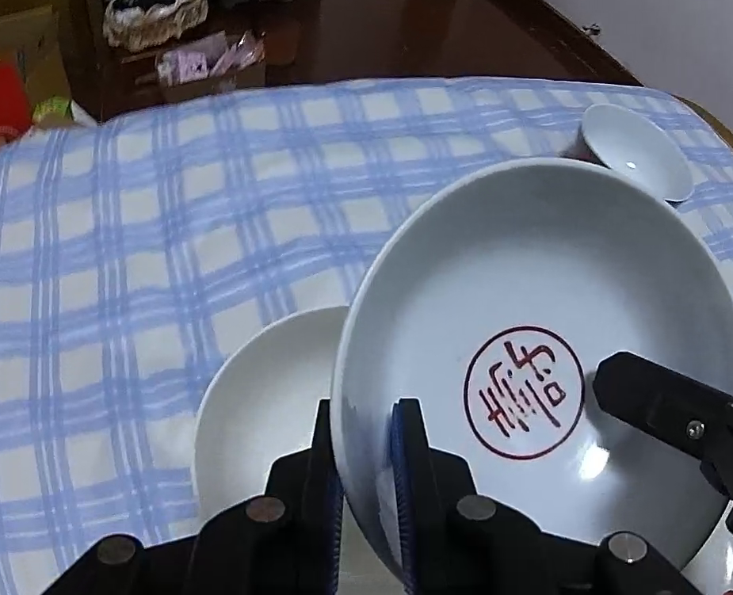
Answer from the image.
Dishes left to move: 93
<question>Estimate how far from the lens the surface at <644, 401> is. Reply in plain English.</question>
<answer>I'd estimate 12.0 cm.</answer>
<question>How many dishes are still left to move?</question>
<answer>There are 93 dishes left to move.</answer>
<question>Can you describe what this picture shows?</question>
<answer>A black gripper is holding a white dish with a red circular mark above a table covered in a blue and cream checked cloth, with other white dishes nearby.</answer>
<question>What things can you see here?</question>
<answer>I can see white dishes, a checked tablecloth, black gripper parts, a dark floor and some clutter in the background.</answer>
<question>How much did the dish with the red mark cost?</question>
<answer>I can't tell its price from the photo.</answer>
